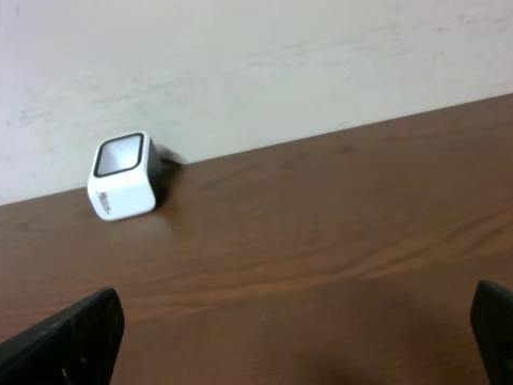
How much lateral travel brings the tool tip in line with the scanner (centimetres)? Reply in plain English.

23.0 cm left or so.

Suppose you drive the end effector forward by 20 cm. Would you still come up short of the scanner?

yes

